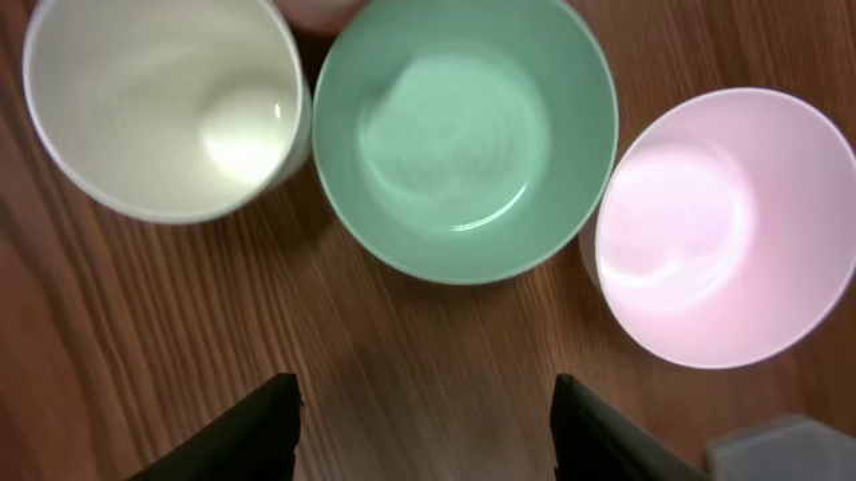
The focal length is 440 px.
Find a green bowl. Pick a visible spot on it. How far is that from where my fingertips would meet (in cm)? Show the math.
Where the fingertips would meet: at (424, 395), depth ≈ 9.5 cm
Green bowl: at (466, 134), depth ≈ 21.3 cm
Ahead = object depth - fingertip depth = 21.3 - 9.5 = 11.8 cm
Right of the fingertips ≈ 1.9 cm
Down from the fingertips ≈ -8.6 cm
Total distance = √(ahead² + right² + down²) = √(11.8² + 1.9² + (-8.6)²) = 14.7 cm
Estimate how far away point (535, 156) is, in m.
0.21
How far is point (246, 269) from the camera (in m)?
0.22
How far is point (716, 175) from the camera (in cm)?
22.1
